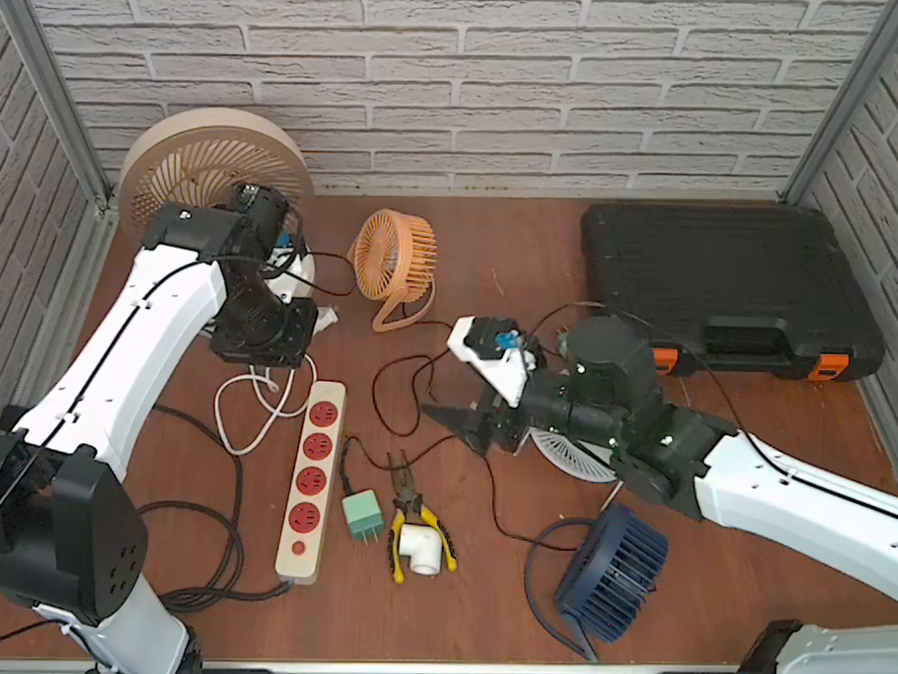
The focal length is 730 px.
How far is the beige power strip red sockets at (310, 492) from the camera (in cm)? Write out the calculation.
Actual span: about 22.4 cm
Edges: (295, 585), (324, 399)
Span in the image = sqrt((324 - 295)^2 + (585 - 399)^2) = 188 px
Depth = focal length * actual span / span in the image = 730 * 22.4 / 188 = 87.0 cm
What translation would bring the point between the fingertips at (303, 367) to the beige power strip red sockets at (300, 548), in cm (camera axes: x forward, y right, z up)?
1.3, -0.5, -20.9
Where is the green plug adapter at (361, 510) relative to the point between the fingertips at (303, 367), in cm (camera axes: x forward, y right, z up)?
5.0, 6.2, -17.8
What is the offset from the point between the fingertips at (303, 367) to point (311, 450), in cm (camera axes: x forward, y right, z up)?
8.8, -0.3, -11.7
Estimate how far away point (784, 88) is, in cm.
110.6
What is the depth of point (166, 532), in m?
0.879
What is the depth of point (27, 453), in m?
0.450
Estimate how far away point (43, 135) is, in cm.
109.2
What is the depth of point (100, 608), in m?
0.462
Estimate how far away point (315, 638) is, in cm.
79.6
